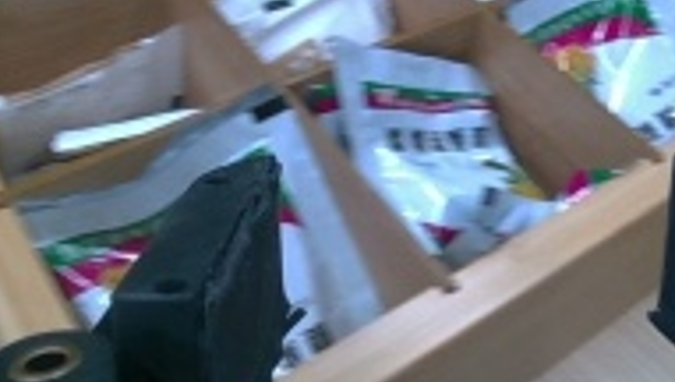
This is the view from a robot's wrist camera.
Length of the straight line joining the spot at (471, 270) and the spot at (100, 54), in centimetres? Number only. 14.1
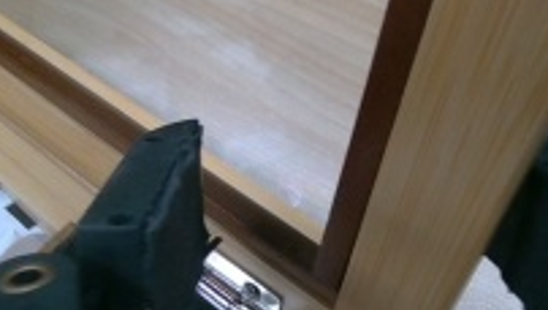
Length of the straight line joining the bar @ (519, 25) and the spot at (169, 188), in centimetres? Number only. 4.8
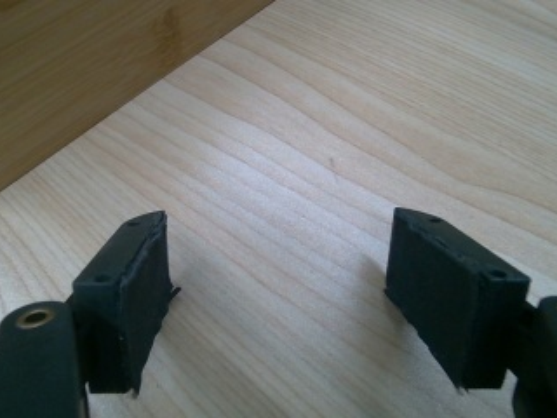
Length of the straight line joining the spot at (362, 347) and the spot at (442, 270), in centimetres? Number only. 3.8
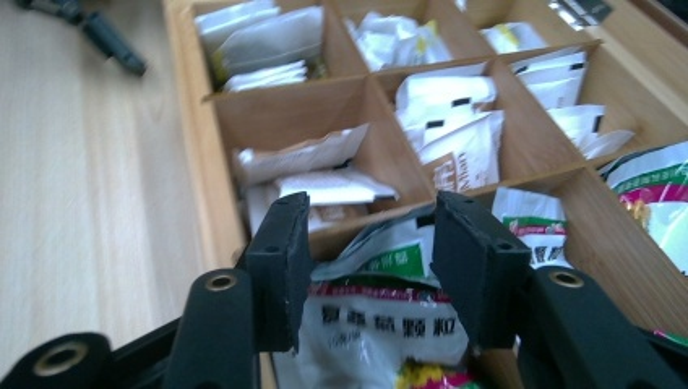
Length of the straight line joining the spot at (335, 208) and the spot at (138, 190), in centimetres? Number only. 12.1
